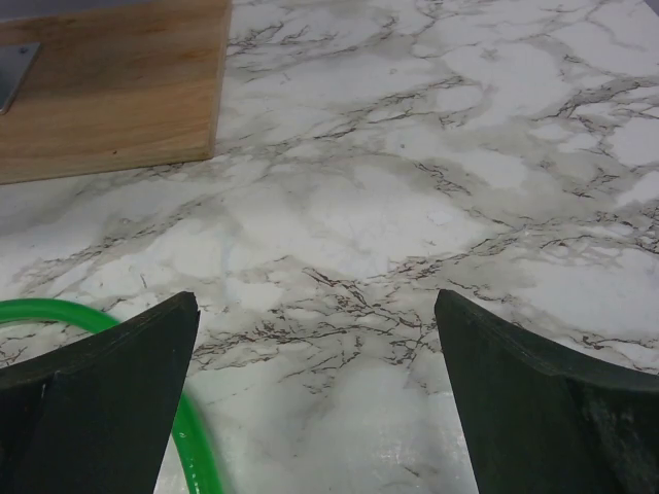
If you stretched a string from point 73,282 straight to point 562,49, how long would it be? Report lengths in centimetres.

Approximately 39.3 centimetres

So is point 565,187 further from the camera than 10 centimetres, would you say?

Yep

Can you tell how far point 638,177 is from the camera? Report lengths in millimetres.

Approximately 245 millimetres

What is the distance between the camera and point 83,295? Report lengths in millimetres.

Approximately 236 millimetres

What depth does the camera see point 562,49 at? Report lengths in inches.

Approximately 12.6 inches

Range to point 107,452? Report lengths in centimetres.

Approximately 9.0 centimetres

